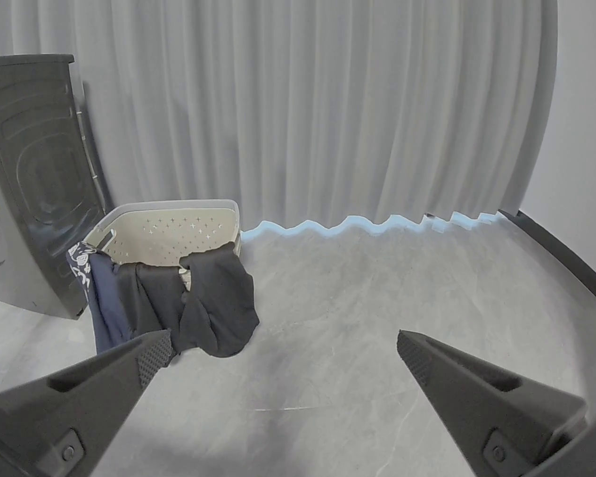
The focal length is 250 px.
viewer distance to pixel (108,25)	568 mm
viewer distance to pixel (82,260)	410 mm
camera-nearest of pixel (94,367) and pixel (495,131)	Pixel (94,367)
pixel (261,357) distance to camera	653 mm
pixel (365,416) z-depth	526 mm
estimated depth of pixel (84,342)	591 mm
